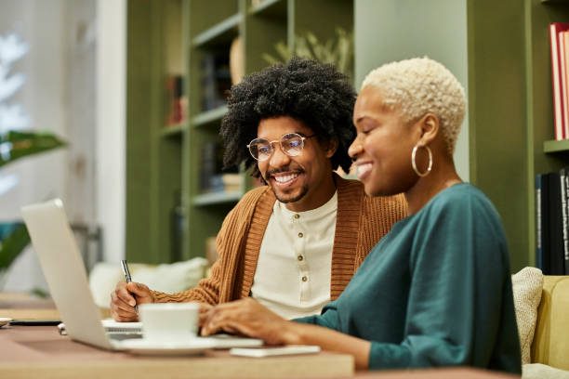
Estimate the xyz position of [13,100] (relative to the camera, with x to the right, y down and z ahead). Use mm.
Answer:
(-2289, -750, 6391)

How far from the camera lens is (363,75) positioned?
2580 millimetres

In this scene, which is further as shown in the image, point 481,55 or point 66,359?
point 481,55

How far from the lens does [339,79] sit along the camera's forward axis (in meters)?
2.10

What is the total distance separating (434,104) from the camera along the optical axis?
1.26 m

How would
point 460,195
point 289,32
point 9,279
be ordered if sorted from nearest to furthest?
point 460,195, point 289,32, point 9,279

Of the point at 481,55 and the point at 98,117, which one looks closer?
the point at 481,55

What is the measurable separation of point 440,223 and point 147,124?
4.06 metres

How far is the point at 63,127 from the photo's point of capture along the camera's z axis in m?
6.46

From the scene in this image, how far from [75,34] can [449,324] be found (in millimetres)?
5907

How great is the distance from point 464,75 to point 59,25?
5081mm

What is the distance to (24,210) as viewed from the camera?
1.26 m

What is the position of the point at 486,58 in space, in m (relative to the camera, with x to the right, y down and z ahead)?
(0.58, -0.38, 2.19)

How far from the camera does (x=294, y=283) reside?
1960 mm

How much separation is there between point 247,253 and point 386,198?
398mm

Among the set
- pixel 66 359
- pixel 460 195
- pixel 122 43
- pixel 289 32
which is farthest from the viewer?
pixel 122 43

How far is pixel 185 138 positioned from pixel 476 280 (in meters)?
3.50

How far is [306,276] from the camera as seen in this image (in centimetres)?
194

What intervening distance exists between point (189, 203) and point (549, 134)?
2541 mm

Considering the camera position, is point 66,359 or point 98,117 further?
point 98,117

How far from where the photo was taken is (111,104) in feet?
17.4

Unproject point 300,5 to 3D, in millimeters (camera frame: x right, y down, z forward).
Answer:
(70, -797, 3268)

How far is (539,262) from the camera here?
6.94ft
